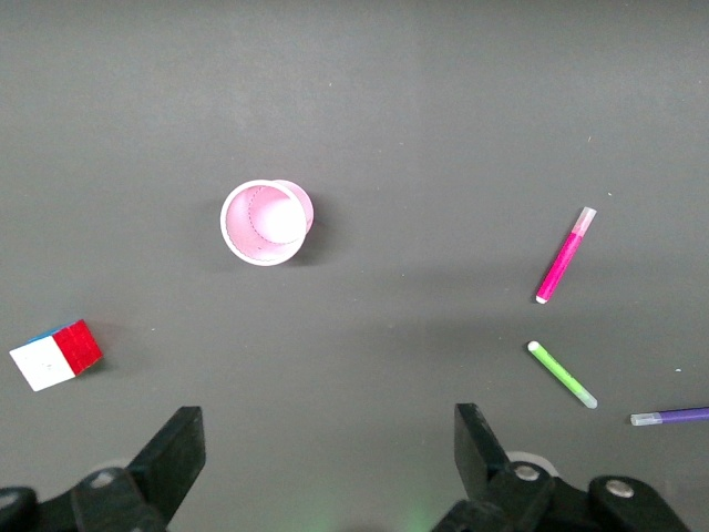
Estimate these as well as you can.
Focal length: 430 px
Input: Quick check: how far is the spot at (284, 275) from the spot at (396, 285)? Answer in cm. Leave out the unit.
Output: 14.7
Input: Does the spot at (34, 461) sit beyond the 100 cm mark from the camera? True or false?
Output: false
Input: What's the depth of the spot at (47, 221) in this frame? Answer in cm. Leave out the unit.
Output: 55.1
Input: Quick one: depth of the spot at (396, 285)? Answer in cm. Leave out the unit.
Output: 56.4
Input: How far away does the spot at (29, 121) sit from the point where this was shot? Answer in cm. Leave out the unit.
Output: 52.1
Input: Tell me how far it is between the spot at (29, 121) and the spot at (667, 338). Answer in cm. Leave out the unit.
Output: 86.7
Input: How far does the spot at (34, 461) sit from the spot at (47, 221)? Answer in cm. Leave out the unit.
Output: 37.1
